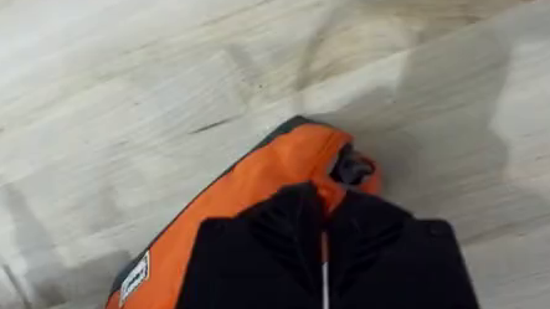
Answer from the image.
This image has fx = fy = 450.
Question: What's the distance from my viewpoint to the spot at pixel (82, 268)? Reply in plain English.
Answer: The distance between the lens and the spot at pixel (82, 268) is 37.6 cm.

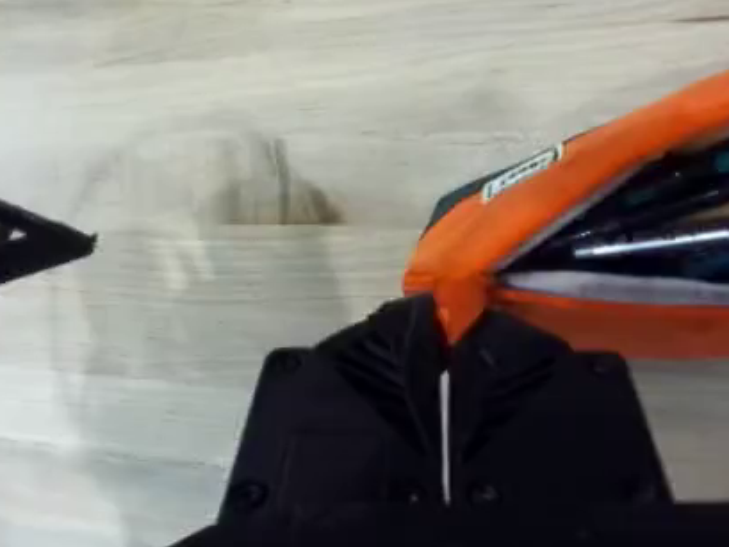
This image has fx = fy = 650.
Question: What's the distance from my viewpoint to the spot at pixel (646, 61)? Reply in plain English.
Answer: The distance between the lens and the spot at pixel (646, 61) is 27.7 cm.

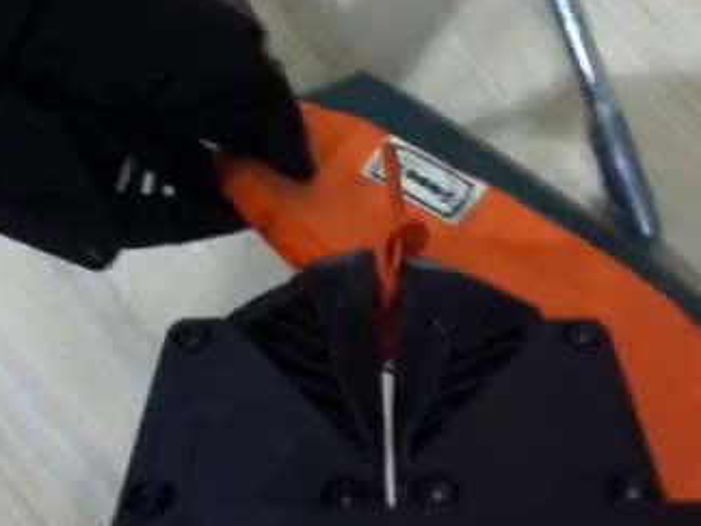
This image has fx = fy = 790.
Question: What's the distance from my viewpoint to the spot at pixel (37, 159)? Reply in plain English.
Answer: The distance between the lens and the spot at pixel (37, 159) is 20.2 cm.

